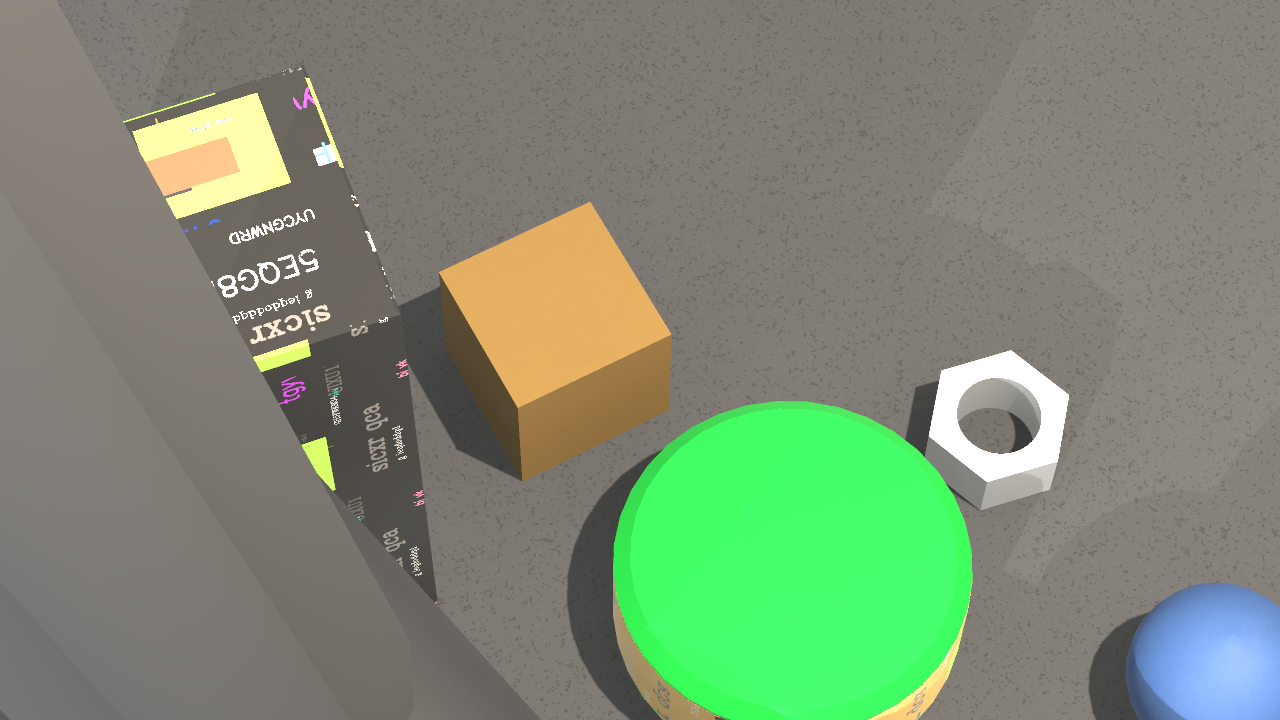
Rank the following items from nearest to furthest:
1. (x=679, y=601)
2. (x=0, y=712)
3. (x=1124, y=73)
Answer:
(x=0, y=712), (x=679, y=601), (x=1124, y=73)

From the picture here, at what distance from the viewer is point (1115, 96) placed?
86.6cm

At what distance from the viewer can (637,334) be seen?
2.579 ft

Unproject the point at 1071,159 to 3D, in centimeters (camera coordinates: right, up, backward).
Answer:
(11.3, 5.3, -85.7)

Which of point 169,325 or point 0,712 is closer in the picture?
point 169,325

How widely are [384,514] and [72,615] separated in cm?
26.6

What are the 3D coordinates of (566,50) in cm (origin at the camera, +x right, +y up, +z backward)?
(-2.0, 8.3, -87.2)

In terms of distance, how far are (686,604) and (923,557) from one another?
0.057 metres

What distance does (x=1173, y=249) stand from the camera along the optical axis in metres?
0.845

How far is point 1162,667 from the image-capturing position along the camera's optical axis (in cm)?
75.5

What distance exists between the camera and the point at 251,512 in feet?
1.596

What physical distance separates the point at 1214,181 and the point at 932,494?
138 millimetres

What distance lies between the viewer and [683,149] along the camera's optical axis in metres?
0.858

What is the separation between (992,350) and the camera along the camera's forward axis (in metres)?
0.832

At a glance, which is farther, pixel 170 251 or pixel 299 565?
pixel 299 565

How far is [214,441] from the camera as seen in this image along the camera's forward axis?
46.1cm

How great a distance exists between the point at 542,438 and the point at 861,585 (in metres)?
0.090
